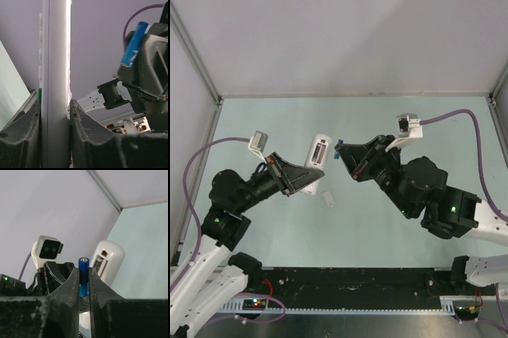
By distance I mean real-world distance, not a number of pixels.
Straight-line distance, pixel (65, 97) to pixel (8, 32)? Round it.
Approximately 81 centimeters.
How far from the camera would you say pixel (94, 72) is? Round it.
Approximately 84 centimeters.
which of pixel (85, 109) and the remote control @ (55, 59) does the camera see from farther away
Pixel (85, 109).
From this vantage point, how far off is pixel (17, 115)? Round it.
Approximately 65 centimeters.
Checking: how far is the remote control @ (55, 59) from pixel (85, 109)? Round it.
Approximately 51 centimeters.
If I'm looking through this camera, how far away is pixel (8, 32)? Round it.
Approximately 79 centimeters.
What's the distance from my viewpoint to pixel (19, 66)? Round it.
Approximately 84 centimeters.
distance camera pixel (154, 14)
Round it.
Approximately 76 centimeters.
